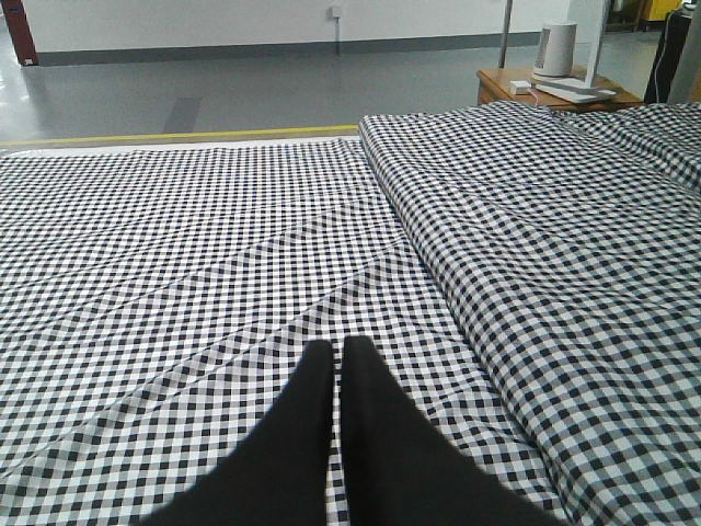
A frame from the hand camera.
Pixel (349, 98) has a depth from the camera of 357 centimetres.
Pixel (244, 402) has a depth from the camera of 67 centimetres.
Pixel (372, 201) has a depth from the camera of 114 centimetres.
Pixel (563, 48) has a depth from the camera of 183 centimetres.
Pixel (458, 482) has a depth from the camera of 7 centimetres.
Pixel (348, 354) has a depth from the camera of 11 centimetres.
